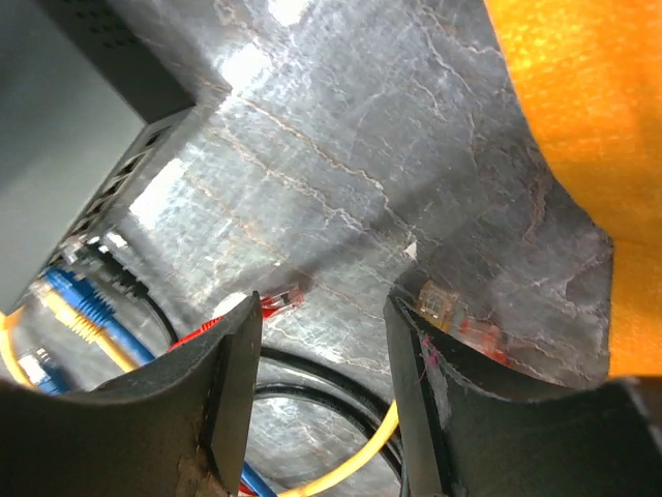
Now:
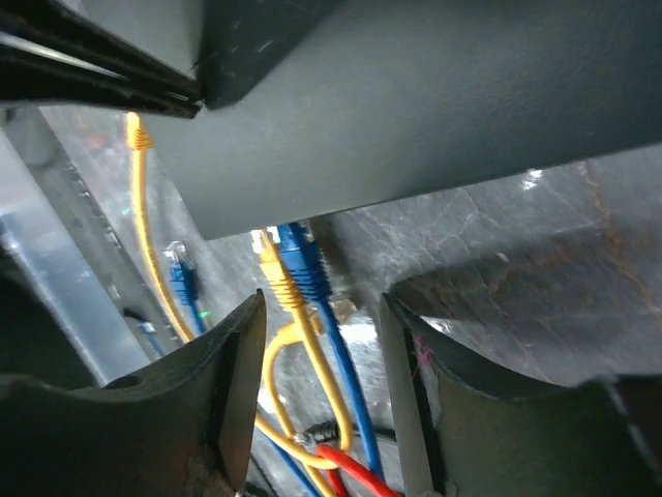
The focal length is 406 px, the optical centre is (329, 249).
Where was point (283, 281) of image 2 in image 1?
[77, 317]
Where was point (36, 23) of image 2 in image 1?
out of view
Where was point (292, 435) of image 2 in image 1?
hidden
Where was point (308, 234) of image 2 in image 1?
[77, 275]
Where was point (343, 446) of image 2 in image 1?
hidden
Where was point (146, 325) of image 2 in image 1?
hidden
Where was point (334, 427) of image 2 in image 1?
hidden
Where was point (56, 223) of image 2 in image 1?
out of view
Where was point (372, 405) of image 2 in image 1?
hidden
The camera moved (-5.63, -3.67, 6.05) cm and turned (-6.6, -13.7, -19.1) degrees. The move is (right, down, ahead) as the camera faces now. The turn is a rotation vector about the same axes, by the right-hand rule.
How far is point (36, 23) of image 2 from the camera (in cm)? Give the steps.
In image 1: out of view, so can't triangulate
Estimated depth: about 8.0 cm
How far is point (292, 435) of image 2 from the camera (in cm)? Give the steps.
In image 1: hidden, so can't triangulate
Estimated depth: about 25.0 cm
